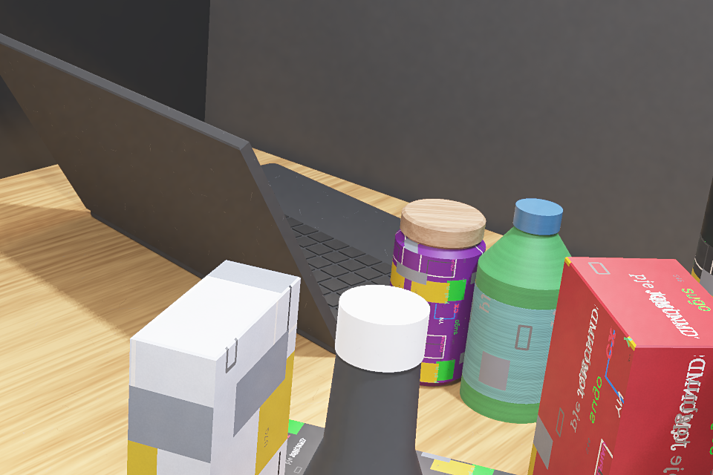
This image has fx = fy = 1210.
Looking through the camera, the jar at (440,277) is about 78.4 centimeters away.
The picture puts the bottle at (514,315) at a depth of 75.9 centimeters.
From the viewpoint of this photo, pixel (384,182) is 117.6 centimeters away.
